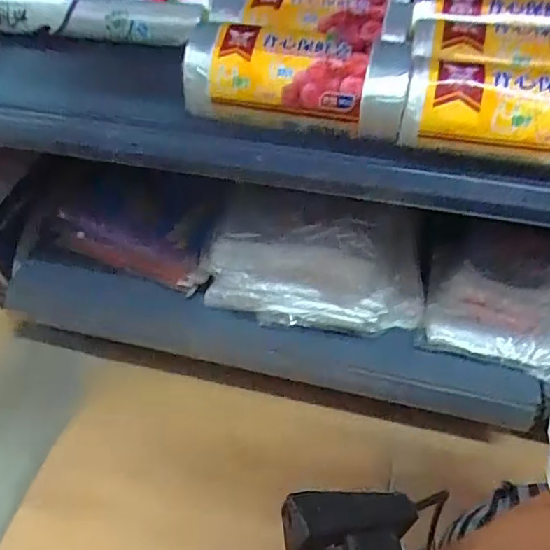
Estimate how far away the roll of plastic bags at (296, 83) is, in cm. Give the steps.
Edge pixels: (182, 65), (408, 93)
Real span ≈ 23.3 cm
Span in pixels = √((408 − 182)² + (93 − 65)²) = 228 px
Focal length ≈ 540 px
Distance from the camera = focal length × real span / span in pixels = 540 × 23.3 / 228 = 55.2 cm
